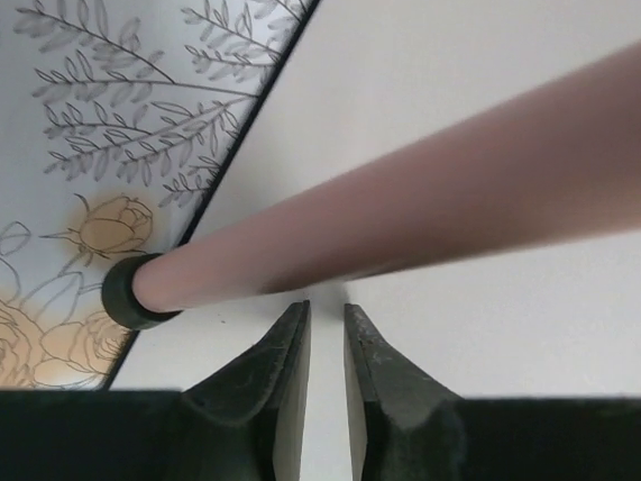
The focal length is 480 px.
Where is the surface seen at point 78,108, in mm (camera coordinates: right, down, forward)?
(-57, -31, 115)

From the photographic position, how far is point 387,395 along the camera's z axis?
7.8 centimetres

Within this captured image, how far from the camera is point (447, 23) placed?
14.0 cm

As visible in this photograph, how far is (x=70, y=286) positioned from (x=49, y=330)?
0.053 ft

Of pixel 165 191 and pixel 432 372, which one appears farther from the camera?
pixel 432 372

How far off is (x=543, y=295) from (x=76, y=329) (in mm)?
177

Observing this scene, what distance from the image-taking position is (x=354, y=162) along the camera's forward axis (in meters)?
0.150

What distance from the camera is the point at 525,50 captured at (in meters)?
0.154

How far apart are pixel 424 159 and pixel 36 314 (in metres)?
0.121

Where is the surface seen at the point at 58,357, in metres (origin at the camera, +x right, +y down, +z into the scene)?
(-0.078, 0.035, 0.144)

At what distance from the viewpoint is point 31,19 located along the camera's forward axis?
0.341ft

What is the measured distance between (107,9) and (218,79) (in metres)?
0.028

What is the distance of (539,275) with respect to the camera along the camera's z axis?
19.5 cm

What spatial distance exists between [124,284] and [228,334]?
0.145 ft

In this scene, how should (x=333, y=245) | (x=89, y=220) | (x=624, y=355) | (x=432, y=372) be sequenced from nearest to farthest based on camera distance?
(x=333, y=245) < (x=89, y=220) < (x=432, y=372) < (x=624, y=355)

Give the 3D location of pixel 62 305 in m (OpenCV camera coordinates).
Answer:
(-0.073, 0.018, 0.137)

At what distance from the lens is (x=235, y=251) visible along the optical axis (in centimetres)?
9.8

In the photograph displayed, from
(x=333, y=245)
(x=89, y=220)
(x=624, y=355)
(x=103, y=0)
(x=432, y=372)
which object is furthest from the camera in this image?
(x=624, y=355)

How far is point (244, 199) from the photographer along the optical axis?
0.143 metres

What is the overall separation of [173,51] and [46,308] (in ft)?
0.258

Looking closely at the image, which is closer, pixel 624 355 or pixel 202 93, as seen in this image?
pixel 202 93

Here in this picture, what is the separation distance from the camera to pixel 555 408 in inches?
1.28

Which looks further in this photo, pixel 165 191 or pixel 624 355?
pixel 624 355
